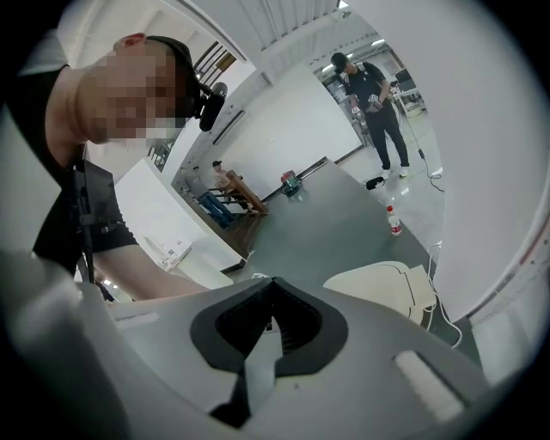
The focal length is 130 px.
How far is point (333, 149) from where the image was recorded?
310.6 cm

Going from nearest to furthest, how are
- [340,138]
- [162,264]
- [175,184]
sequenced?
[162,264] < [340,138] < [175,184]

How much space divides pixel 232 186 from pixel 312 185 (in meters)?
1.835

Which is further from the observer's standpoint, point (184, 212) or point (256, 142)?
point (256, 142)

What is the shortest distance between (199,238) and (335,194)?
1.937m

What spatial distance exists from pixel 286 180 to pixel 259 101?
229.2cm

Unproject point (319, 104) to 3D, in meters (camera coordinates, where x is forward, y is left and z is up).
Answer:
(2.576, -1.095, 2.856)

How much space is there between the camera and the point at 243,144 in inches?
133.82

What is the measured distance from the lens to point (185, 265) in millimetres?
1209

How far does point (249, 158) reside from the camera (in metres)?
3.587

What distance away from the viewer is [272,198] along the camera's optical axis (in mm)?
3785

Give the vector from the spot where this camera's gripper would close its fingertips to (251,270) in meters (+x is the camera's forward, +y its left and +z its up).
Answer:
(1.510, 0.316, -0.647)

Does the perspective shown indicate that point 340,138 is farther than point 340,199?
Yes

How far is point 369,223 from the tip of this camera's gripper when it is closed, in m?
1.100

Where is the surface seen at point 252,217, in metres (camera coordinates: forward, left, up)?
(2.990, 0.555, -0.017)

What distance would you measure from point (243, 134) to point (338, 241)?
3.665m

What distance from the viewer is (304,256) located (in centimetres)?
118.4

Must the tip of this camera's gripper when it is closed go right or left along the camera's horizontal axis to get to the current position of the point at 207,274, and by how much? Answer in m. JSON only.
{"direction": "left", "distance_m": 0.819}

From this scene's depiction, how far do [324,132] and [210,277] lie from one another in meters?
3.912

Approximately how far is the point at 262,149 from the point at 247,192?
1.464m

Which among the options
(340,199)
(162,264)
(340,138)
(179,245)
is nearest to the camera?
(340,199)

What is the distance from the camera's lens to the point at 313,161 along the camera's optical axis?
338.8cm

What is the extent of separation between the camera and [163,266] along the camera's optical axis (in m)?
2.215

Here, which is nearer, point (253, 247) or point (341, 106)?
point (253, 247)

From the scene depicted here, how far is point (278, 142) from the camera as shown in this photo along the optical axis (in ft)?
10.676

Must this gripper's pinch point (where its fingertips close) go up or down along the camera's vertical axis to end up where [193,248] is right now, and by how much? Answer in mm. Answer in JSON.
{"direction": "down", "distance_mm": 319}

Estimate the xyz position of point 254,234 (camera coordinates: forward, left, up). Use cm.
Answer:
(253.8, 42.1, -34.0)
